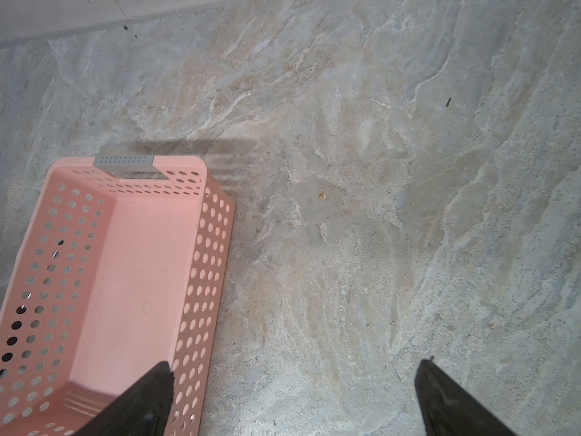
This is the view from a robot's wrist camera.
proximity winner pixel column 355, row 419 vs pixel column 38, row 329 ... pixel column 355, row 419
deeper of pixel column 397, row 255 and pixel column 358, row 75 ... pixel column 358, row 75
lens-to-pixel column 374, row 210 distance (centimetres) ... 26.9
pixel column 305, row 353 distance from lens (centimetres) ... 24.9
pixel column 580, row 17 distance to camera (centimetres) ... 26.7
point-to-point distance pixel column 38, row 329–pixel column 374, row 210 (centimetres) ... 40.6
